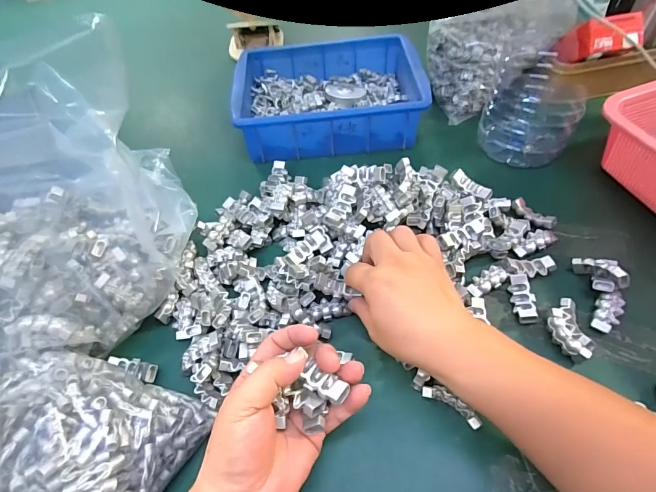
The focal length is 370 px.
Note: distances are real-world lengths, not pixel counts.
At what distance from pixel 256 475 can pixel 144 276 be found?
21.1 cm

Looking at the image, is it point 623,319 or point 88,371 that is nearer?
point 88,371

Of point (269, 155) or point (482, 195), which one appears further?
point (269, 155)

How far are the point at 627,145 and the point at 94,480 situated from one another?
1.822 feet

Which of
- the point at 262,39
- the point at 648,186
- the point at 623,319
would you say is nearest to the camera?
the point at 623,319

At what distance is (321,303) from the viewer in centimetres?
36.3

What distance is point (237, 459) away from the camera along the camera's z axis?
0.716 feet

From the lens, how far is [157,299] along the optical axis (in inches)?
14.09

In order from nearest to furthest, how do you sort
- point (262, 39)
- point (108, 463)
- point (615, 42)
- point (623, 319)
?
1. point (108, 463)
2. point (623, 319)
3. point (615, 42)
4. point (262, 39)

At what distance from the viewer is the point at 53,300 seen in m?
0.299

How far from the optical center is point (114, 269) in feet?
1.106

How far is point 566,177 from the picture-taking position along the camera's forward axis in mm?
452

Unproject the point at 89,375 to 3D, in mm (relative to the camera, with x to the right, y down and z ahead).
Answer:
(-182, 98, 279)

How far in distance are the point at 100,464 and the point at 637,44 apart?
67.8cm

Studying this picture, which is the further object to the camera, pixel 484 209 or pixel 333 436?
pixel 484 209

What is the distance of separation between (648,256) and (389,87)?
37.1 centimetres

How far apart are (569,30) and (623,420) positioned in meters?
0.480

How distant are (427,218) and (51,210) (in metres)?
0.390

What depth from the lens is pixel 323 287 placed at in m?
0.348

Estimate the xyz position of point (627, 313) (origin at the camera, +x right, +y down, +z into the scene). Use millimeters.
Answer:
(273, 61, 349)

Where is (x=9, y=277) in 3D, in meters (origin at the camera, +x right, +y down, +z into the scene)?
(-0.261, 0.026, 0.298)

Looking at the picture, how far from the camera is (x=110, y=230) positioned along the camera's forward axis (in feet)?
1.238

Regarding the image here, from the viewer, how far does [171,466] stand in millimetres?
275
